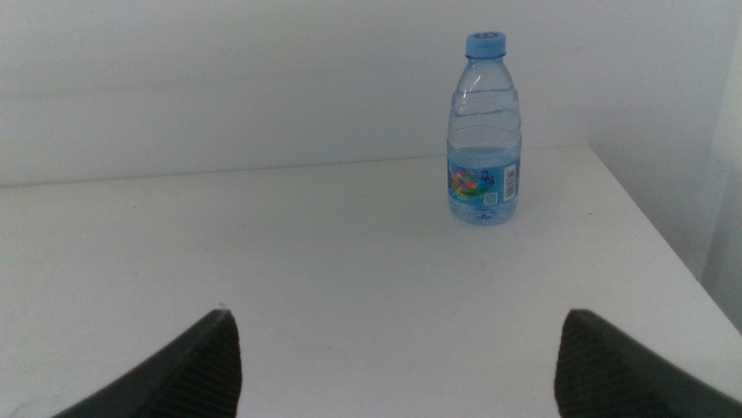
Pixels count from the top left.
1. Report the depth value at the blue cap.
16.8 in
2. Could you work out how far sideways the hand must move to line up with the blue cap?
3.4 in to the right
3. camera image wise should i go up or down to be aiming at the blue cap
Up
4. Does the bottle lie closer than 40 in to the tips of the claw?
Yes
